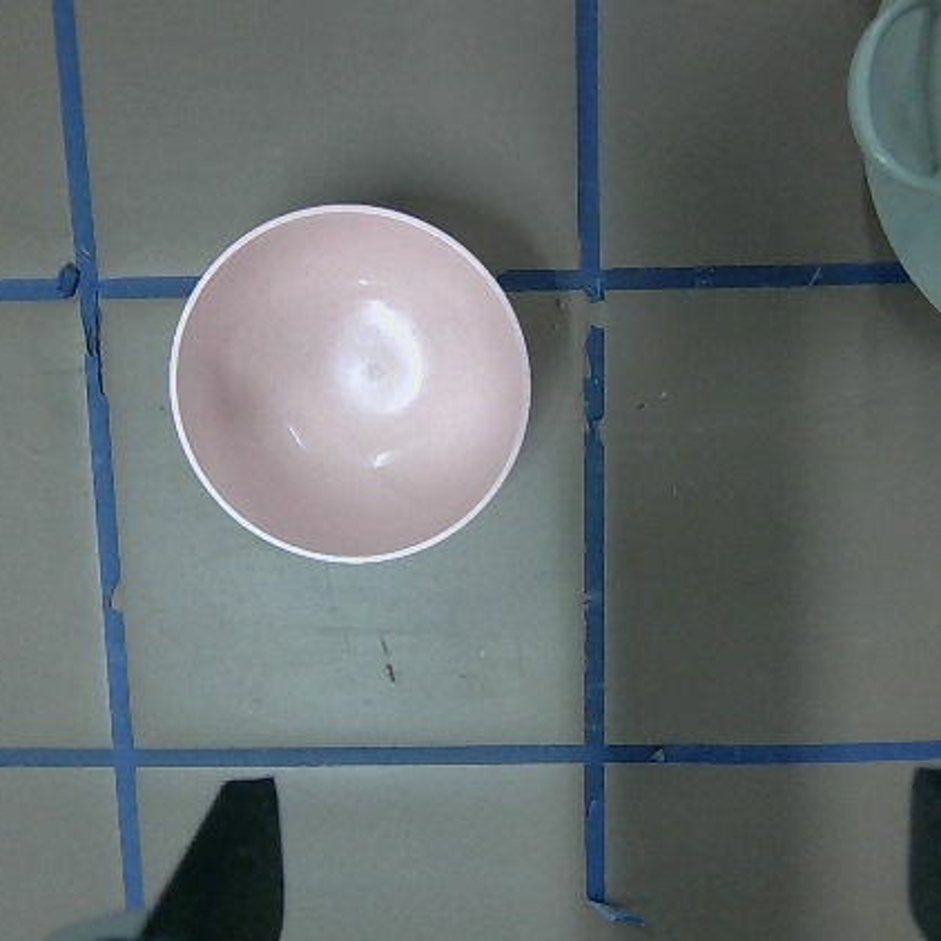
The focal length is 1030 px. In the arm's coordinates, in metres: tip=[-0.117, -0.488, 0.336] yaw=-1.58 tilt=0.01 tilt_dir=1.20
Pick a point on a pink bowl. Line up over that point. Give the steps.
Pink bowl: at (351, 373)
Spot straight below the gripper: (547, 473)
Gap right in the picture: about -0.091 m
Gap up in the picture: about 0.051 m
Picture right, in the arm's axes = (cos(yaw), sin(yaw)) = (cos(-1.58), sin(-1.58)) = (-0.009, -1.000)
Picture up, in the arm's axes = (-sin(yaw), cos(yaw)) = (1.000, -0.009)
Move = gap right * picture right + gap up * picture up = -0.091 * (-0.009, -1.000) + 0.051 * (1.000, -0.009) = (0.052, 0.091) m
New position = tip + move = (-0.117, -0.488) + (0.052, 0.091) = (-0.065, -0.397) m
Length of the move = sqrt(0.052^2 + 0.091^2) = 0.105 m
Lined up before the move (within 0.02 m)? 0.105 >= 0.02, so no
